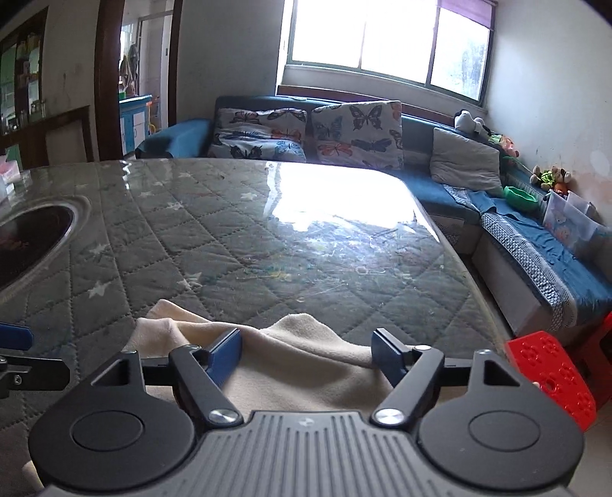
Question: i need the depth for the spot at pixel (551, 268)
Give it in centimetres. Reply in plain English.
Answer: The spot at pixel (551, 268) is at a depth of 91.2 centimetres.

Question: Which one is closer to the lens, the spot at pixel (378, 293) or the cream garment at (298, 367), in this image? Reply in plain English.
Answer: Looking at the spot at pixel (378, 293) and the cream garment at (298, 367), the camera sits closer to the cream garment at (298, 367).

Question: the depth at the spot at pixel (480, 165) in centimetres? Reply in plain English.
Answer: Along the camera's viewing axis, the spot at pixel (480, 165) is 166.6 centimetres out.

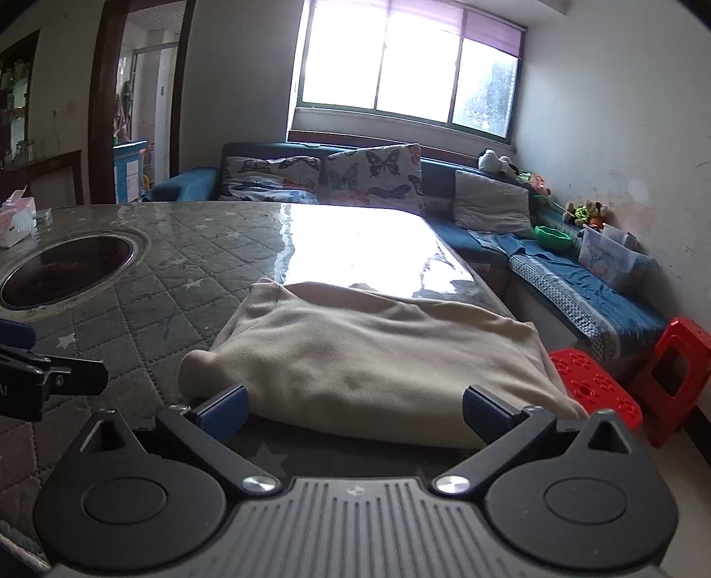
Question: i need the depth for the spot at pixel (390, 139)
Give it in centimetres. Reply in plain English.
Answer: The spot at pixel (390, 139) is at a depth of 253.6 centimetres.

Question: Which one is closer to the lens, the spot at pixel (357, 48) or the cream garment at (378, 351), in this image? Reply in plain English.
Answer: Looking at the spot at pixel (357, 48) and the cream garment at (378, 351), the camera sits closer to the cream garment at (378, 351).

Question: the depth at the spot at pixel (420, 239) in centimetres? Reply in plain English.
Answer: Along the camera's viewing axis, the spot at pixel (420, 239) is 53.4 centimetres out.

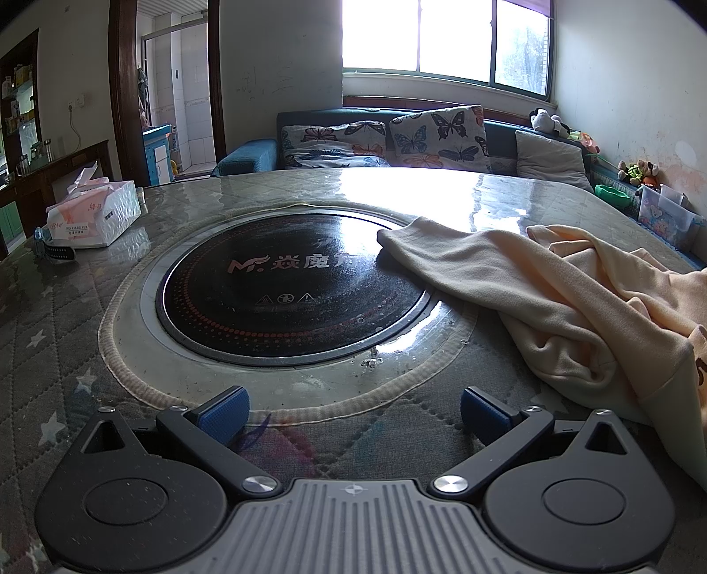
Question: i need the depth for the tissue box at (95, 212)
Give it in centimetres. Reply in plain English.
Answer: The tissue box at (95, 212) is at a depth of 29.1 centimetres.

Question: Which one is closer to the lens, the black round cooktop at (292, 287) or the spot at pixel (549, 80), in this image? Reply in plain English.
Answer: Looking at the black round cooktop at (292, 287) and the spot at pixel (549, 80), the camera sits closer to the black round cooktop at (292, 287).

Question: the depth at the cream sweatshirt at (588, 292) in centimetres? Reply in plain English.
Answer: Along the camera's viewing axis, the cream sweatshirt at (588, 292) is 16.2 centimetres out.

